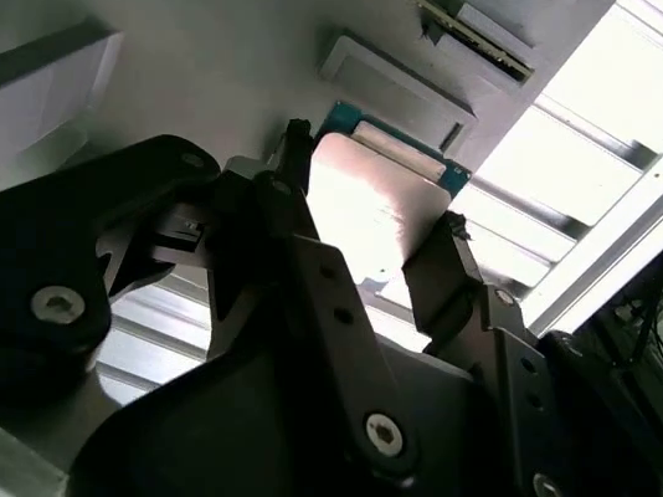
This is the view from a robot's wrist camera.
the spot at [555, 471] depth: 2.8 inches
the spot at [180, 102] depth: 7.3 inches
the spot at [425, 19] depth: 6.5 inches
